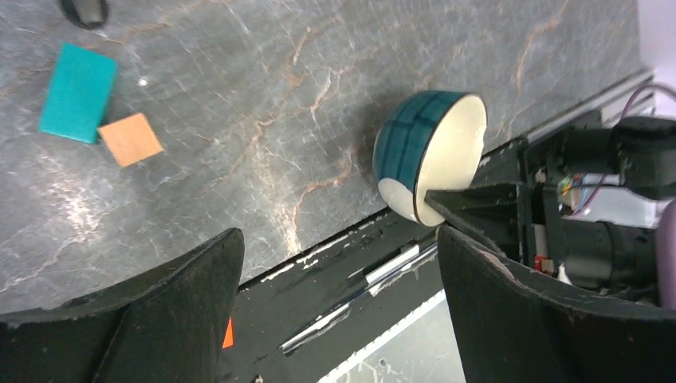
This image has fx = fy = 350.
Which sits in front relative to the camera, pixel <70, 238> or pixel <257, 120>?
Pixel <70, 238>

Pixel <324, 317> is how far from the camera in millimeters?
About 309 mm

When you look at this picture and think about how far things are from the camera, which would you say is nearer, pixel <115, 130> or pixel <288, 306>?
Pixel <115, 130>

How far is it from pixel <288, 306> over to pixel <88, 317> in millimeters?
About 242 mm

camera to pixel <268, 104> distance pls
I need it in millimeters.
About 266 mm

Estimate the camera's range to pixel <88, 317>. I need it in millimeters.
About 60 mm

